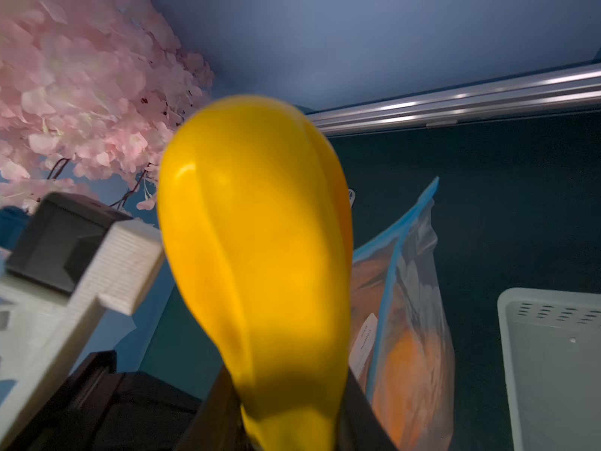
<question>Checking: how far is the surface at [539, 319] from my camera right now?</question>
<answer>Roughly 29.1 cm</answer>
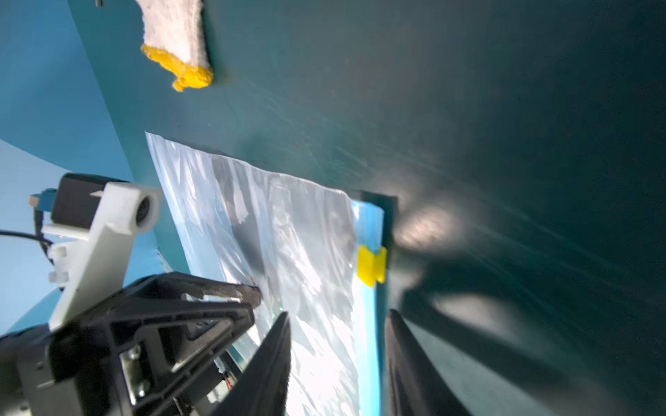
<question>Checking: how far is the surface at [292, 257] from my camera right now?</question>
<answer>Roughly 14.1 cm</answer>
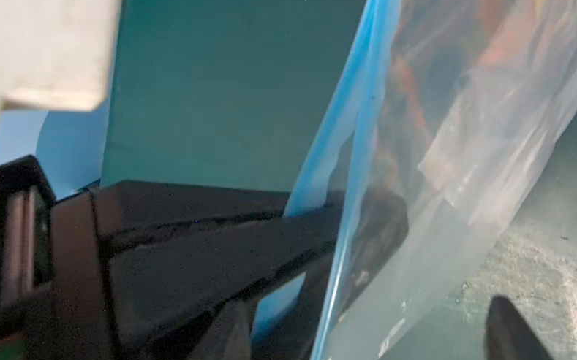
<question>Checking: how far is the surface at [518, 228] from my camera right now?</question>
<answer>Roughly 35.0 cm</answer>
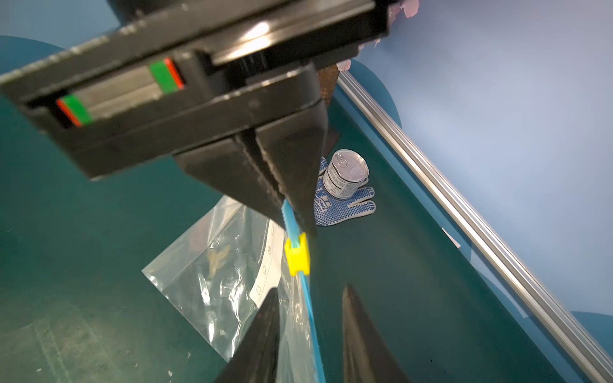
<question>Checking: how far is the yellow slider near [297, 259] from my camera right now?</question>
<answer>Roughly 9.2 cm</answer>
